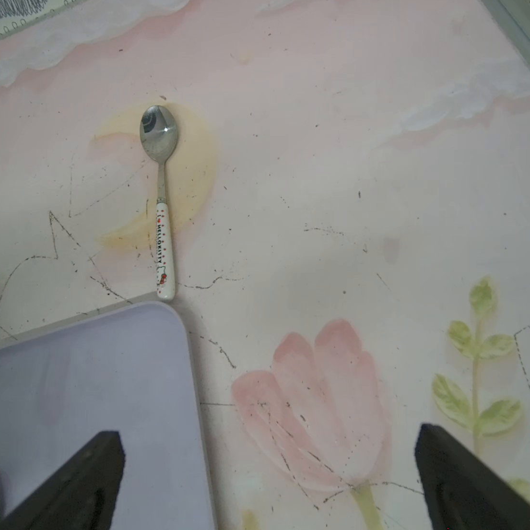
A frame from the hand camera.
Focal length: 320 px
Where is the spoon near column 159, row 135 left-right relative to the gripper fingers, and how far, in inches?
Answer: 3.9 left
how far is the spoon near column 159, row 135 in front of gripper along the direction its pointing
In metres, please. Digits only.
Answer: 0.249
